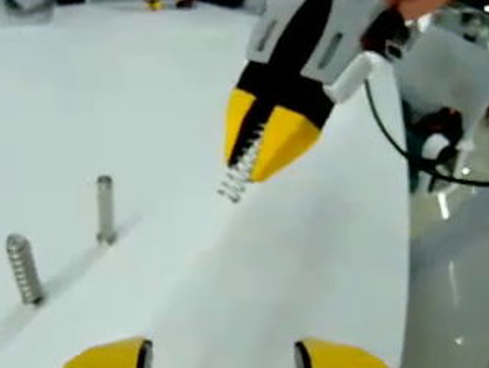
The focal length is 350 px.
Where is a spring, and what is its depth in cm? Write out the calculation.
Pixel: (238, 174)
Opposite edges: (228, 195), (262, 128)
Size in pixels = sqrt((262 - 228)^2 + (195 - 128)^2) = 75 px
True size: about 4.7 cm
Distance = focal length * true size / size in pixels = 350 * 4.7 / 75 = 21.9 cm
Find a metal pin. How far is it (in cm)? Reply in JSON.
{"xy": [20, 253], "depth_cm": 17.1}
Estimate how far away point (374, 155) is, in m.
0.49
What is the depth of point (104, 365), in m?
0.08
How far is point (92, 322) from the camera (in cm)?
19.9
